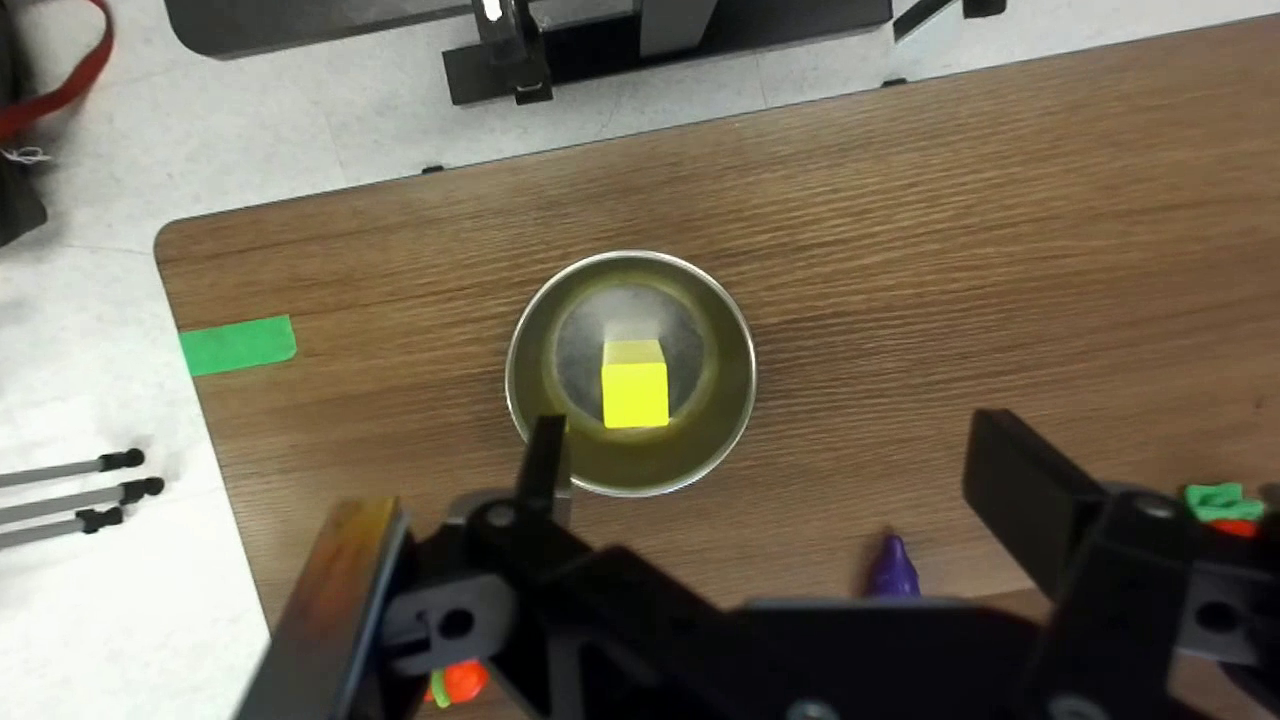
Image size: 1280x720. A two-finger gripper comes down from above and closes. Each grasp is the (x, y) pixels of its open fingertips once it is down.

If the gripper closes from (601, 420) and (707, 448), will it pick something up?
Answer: No

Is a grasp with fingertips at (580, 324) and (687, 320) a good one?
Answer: No

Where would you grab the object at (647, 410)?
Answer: [[583, 383], [688, 380]]

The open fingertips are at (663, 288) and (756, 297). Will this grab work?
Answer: No

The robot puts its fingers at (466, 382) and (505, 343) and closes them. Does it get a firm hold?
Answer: No

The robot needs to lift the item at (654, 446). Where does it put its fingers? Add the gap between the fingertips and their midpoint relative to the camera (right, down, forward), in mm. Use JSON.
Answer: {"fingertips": [[682, 330], [738, 254]], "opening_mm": 47, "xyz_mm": [33, -35, 364]}

